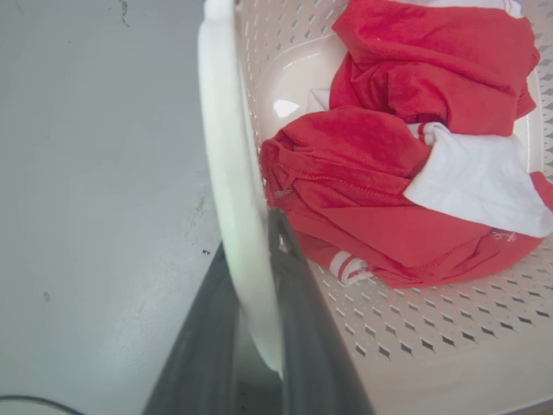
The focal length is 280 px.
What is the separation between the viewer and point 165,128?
0.397 m

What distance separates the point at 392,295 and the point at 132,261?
0.342m

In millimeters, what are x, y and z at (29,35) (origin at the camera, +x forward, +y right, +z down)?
(380, -365, -255)

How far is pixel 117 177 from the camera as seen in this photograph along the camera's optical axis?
0.393 metres

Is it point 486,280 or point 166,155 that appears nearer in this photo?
point 486,280

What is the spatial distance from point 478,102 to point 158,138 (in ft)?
1.216

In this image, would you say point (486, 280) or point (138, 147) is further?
point (138, 147)

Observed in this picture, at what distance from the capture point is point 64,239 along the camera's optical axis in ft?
1.282

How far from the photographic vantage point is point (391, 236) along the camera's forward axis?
8.41 inches

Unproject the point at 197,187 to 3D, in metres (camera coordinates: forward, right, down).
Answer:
(0.399, -0.113, -0.029)

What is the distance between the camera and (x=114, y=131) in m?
0.393

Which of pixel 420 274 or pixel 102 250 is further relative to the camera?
pixel 102 250

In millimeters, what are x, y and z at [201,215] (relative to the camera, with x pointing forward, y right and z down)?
(400, -107, 11)

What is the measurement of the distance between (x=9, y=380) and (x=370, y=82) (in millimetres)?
612

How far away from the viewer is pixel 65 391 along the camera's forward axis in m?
0.393

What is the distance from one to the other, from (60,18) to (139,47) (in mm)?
128

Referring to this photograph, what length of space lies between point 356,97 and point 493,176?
0.119 metres

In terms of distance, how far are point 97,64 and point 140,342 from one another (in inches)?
15.95

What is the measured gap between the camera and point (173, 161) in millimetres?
397

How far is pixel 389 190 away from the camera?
20.8 cm

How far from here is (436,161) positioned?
0.633 feet
